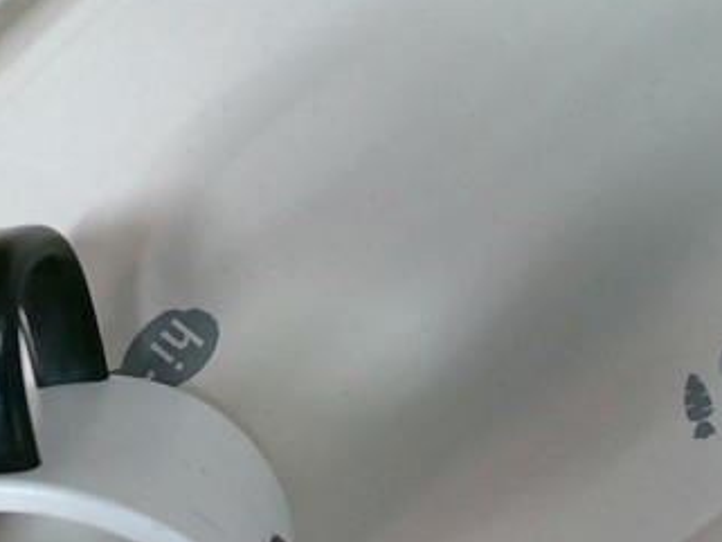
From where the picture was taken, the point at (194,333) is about 20.2 centimetres away.
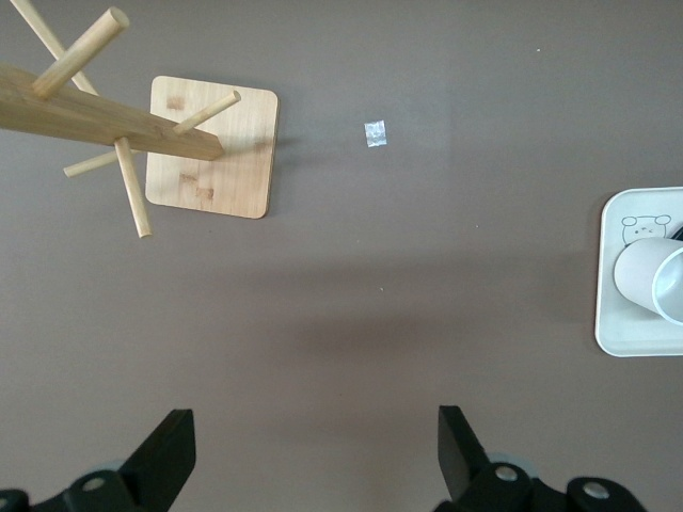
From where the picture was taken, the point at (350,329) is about 56.2 centimetres away.
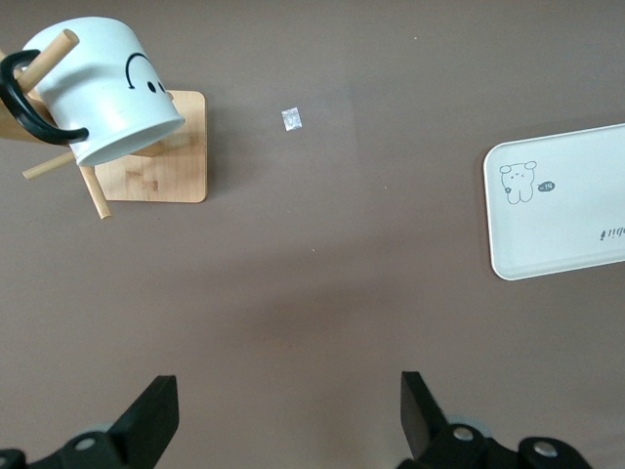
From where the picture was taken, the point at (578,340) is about 64.0 centimetres away.
